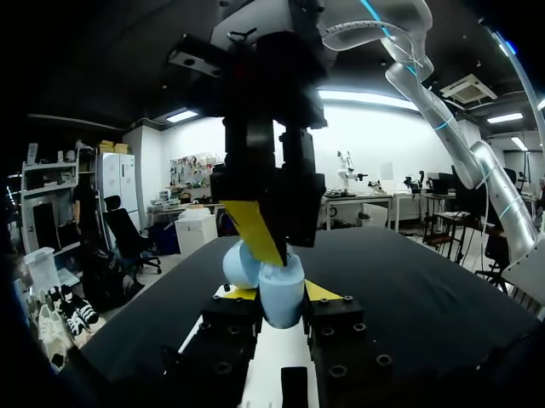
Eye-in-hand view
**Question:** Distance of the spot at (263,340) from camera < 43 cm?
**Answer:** Yes

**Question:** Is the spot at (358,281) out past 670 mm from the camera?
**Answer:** No

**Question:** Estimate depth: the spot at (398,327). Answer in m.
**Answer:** About 0.165 m

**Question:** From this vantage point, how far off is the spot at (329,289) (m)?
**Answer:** About 0.291 m

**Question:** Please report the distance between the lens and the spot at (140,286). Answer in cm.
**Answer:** About 146.7 cm

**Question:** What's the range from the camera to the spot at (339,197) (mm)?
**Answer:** About 2170 mm

